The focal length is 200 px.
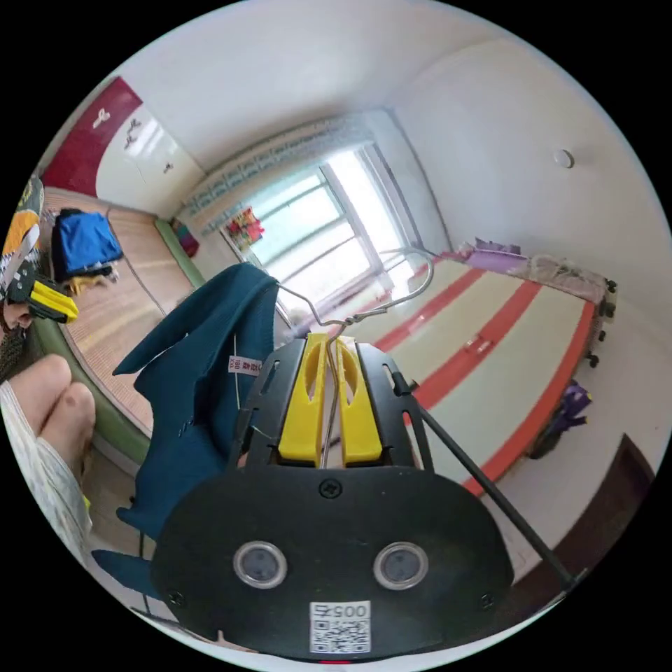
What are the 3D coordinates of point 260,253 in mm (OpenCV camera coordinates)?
(-860, -947, 1957)

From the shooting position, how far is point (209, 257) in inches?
62.03

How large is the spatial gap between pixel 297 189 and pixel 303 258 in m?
0.812

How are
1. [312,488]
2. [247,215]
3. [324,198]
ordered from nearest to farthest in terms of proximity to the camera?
1. [312,488]
2. [247,215]
3. [324,198]

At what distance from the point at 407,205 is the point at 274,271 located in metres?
1.755

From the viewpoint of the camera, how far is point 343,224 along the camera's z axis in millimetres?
2130

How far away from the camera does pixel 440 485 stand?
0.142ft

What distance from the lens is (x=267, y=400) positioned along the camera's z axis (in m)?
0.074

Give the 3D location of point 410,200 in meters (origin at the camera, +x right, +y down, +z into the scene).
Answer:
(0.857, -1.637, 1.908)

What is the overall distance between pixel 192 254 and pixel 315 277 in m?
1.380

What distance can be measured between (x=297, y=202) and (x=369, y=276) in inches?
49.43

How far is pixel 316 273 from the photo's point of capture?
2.268 metres

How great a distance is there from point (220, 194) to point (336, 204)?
1.289 metres

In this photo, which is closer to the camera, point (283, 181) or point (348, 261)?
point (283, 181)

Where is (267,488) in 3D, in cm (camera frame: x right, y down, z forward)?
(-1.9, 4.1, 4.3)

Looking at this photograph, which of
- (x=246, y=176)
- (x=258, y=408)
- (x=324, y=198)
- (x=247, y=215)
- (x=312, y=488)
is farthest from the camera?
(x=324, y=198)

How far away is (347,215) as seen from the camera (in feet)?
6.828

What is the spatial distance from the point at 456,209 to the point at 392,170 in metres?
0.855

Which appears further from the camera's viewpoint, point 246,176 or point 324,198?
point 324,198

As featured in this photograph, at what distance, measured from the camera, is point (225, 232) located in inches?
60.61

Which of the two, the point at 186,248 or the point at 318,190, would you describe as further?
the point at 318,190

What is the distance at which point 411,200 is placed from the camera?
1.911 meters

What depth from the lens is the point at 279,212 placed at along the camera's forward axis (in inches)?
72.78
